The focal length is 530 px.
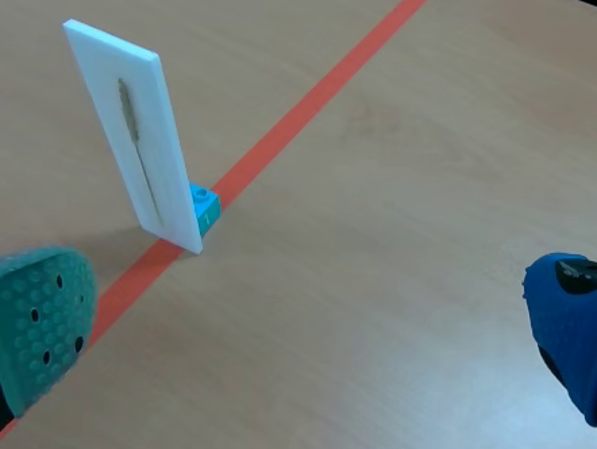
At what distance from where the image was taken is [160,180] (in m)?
0.312

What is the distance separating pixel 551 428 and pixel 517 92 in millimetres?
305

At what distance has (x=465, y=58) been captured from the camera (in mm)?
496

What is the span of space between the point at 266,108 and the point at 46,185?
0.175 meters

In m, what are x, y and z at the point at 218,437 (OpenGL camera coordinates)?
(-0.044, -0.117, -0.289)

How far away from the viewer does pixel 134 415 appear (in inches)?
11.70

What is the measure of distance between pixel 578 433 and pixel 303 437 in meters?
0.161

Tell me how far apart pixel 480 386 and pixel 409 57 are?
31.8cm

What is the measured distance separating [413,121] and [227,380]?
26.3cm

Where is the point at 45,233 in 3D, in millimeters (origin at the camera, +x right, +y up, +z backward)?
(-168, -6, -373)

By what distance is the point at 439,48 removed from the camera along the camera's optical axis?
50.6 cm

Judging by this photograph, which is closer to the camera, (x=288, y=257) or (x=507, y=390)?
(x=507, y=390)

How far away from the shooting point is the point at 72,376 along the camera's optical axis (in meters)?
0.311

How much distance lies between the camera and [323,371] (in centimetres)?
31.1

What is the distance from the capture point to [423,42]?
0.510 metres

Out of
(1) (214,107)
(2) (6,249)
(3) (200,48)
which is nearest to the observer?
(2) (6,249)

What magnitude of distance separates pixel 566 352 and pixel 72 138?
41.2 centimetres

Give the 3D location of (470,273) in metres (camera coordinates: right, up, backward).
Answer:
(0.118, -0.034, -0.352)

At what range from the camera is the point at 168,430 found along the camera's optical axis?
0.957 feet

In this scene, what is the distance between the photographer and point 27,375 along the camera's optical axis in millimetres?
96

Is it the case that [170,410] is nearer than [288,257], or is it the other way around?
[170,410]

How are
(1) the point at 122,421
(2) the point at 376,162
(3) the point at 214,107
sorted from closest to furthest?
(1) the point at 122,421, (2) the point at 376,162, (3) the point at 214,107

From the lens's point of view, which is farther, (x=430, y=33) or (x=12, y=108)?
(x=430, y=33)
